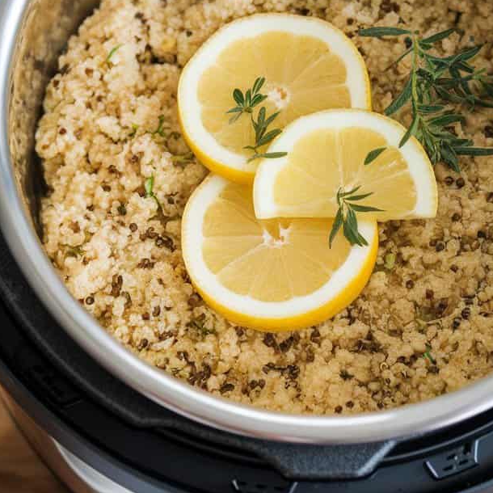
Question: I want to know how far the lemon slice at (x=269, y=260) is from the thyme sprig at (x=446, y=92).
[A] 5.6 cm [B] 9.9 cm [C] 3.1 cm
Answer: [B]

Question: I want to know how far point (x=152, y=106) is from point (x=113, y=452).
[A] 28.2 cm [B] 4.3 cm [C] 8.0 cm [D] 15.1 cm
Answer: [D]

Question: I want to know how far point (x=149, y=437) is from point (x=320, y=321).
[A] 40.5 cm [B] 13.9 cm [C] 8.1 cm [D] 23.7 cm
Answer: [C]

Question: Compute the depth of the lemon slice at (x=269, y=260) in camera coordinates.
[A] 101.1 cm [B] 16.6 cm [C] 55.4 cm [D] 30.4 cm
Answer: [C]

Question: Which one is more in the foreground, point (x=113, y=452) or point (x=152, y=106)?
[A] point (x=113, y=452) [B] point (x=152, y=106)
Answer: [A]

